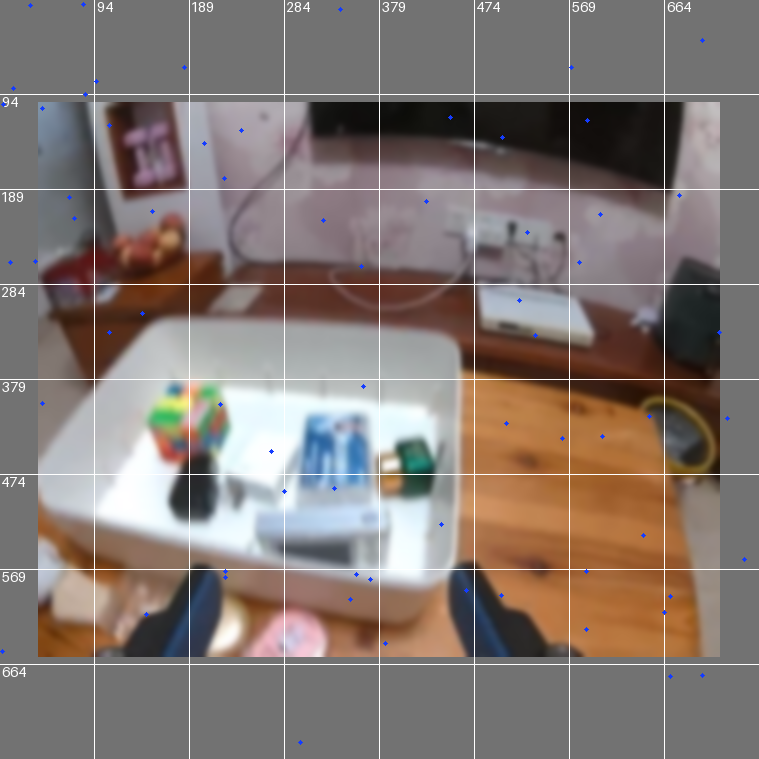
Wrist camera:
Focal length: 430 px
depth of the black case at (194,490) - 12 inches.
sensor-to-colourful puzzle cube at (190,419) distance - 13 inches.
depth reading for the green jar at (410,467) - 13 inches.
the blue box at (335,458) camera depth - 13 inches.
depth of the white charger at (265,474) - 13 inches.
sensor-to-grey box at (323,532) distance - 10 inches.
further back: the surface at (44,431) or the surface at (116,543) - The surface at (44,431).
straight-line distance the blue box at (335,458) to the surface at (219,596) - 9 inches.
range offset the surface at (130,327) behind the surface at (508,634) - 39 inches.
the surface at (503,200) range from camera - 47 inches.
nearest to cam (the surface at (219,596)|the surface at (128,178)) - The surface at (219,596).
